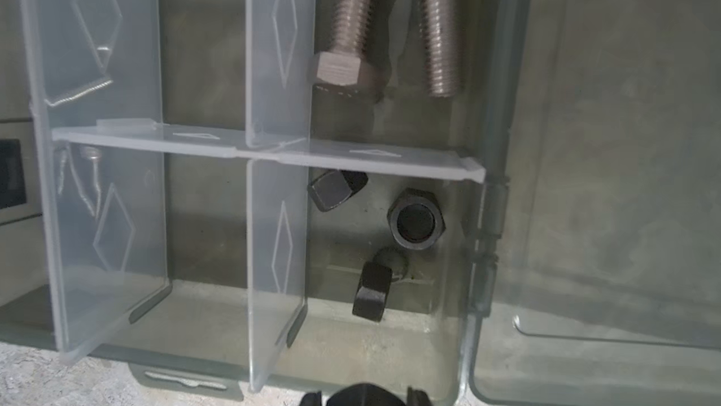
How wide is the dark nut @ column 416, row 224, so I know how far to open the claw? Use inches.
approximately 0.8 inches

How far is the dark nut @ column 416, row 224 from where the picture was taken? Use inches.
approximately 5.9 inches

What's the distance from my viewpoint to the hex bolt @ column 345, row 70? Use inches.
approximately 5.0 inches

